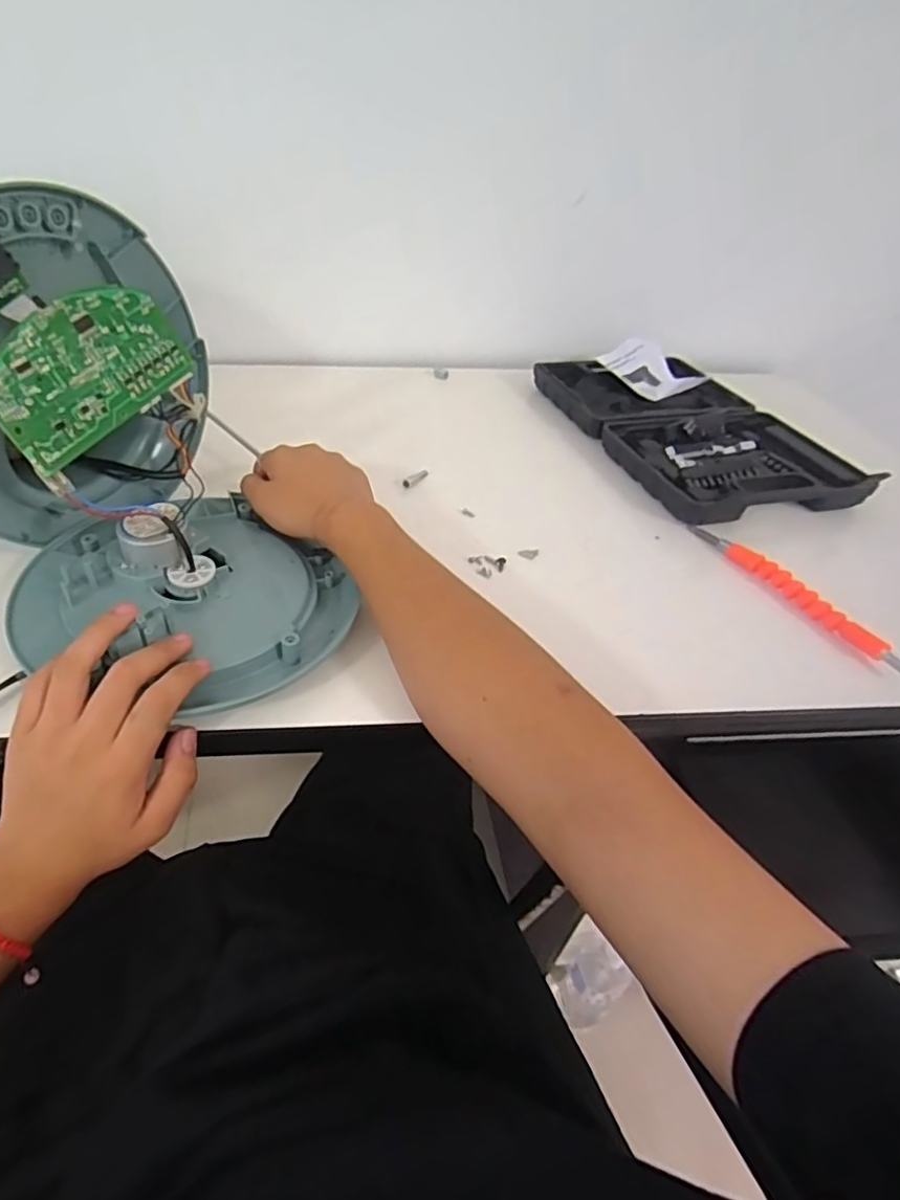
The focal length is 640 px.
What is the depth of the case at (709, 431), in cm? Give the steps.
Endpoints: (534, 368), (887, 477)
True size ≈ 41.3 cm
Size in pixels = √((887 − 534)² + (477 − 368)²) = 369 px
Depth = focal length × true size / size in pixels = 640 × 41.3 / 369 = 71.6 cm
